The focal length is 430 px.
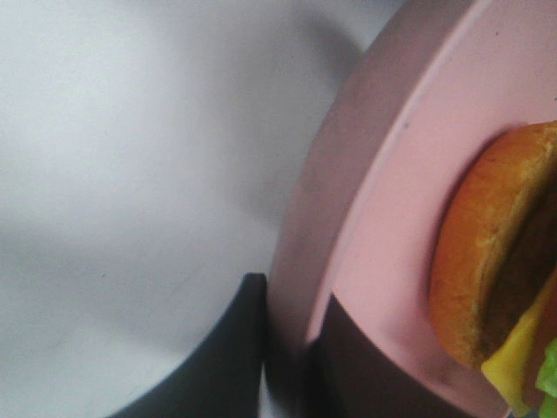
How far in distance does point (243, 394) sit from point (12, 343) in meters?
0.173

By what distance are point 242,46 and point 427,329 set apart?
0.490 feet

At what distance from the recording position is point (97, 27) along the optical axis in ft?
0.556

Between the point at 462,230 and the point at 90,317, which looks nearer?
the point at 462,230

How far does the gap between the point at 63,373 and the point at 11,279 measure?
6.1 centimetres

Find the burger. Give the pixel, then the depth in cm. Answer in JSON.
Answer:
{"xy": [487, 261], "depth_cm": 13.1}

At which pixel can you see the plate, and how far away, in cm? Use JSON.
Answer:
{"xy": [392, 218], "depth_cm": 12.9}

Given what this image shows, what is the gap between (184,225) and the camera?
0.747 ft

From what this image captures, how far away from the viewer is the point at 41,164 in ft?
0.572

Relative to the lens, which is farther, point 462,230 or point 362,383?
point 462,230

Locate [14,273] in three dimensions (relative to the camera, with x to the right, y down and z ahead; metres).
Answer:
(-0.110, 0.034, 0.183)

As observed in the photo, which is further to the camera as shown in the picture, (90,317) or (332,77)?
(332,77)

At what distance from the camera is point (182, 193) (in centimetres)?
22.0

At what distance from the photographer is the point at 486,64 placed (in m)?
0.120

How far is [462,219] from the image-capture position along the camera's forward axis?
0.140m

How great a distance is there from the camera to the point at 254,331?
86mm

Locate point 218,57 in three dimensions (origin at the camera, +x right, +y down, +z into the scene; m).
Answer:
(-0.029, -0.064, 0.206)

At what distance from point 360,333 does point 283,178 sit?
178 millimetres

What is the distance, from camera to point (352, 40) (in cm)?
25.5
